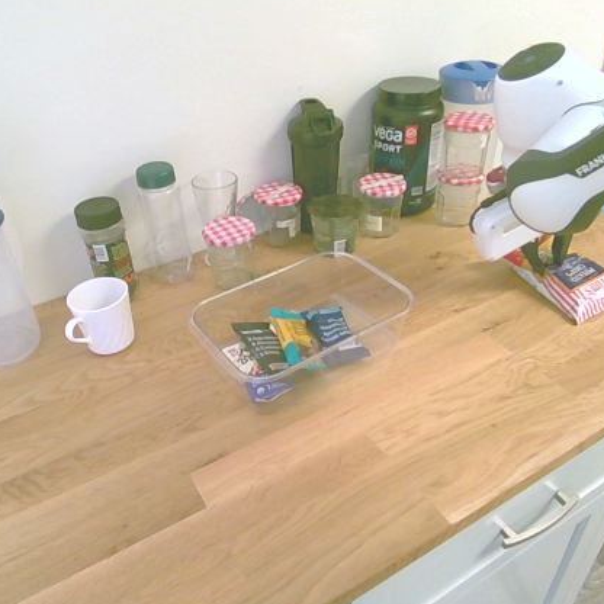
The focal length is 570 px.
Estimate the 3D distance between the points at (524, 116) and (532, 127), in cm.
1.5
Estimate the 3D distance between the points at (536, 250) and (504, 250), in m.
0.064
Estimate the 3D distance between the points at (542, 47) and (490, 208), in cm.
19.4
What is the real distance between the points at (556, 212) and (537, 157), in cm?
5.6
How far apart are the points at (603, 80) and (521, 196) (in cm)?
14.0
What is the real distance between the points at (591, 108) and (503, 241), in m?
0.219
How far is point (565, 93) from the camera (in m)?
0.586
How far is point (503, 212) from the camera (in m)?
0.725
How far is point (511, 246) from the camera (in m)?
0.767
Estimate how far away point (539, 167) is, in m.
0.548
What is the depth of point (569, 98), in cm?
58.7
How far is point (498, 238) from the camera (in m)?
0.751
